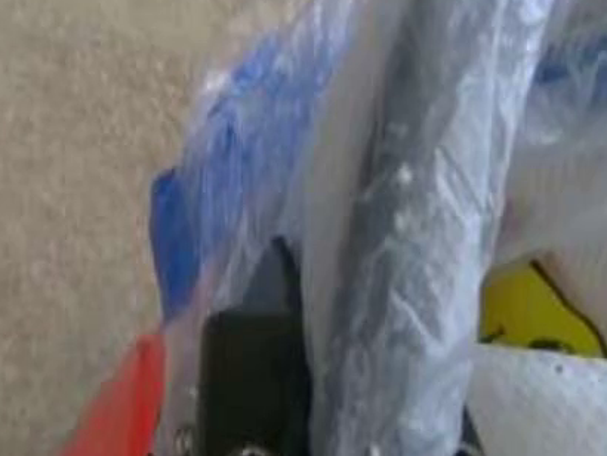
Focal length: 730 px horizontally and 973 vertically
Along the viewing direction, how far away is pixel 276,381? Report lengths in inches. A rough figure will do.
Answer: Approx. 4 inches.
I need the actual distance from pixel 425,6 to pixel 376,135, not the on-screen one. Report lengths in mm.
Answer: Approx. 14 millimetres.
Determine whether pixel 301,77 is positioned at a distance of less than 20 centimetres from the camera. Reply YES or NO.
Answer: YES.
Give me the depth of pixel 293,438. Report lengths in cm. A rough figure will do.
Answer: Approx. 11 centimetres.
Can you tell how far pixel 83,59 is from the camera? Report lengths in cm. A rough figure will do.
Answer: Approx. 42 centimetres.
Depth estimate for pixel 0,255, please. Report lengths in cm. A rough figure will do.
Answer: Approx. 35 centimetres.
